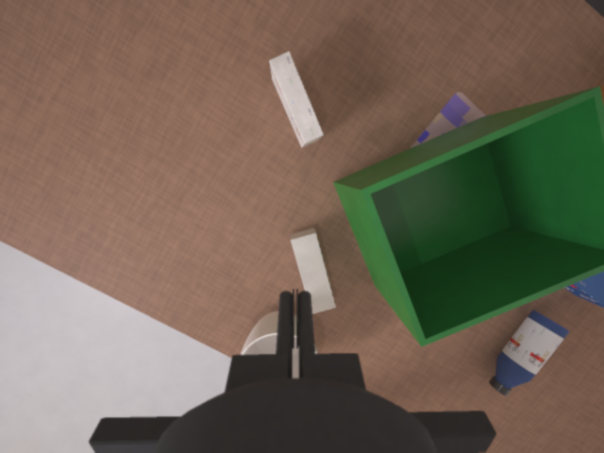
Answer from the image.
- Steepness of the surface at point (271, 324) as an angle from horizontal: 84 deg
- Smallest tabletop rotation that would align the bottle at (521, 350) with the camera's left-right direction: 60 deg
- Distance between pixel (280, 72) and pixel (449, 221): 12.9 in
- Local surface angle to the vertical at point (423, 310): 0 deg
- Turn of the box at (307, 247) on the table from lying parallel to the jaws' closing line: 75 deg
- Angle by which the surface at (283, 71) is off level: 0 deg
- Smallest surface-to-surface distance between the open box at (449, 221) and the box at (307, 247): 2.1 in
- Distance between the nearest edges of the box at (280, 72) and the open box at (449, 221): 2.5 in
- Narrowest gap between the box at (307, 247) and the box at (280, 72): 4.8 in
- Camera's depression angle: 78 deg
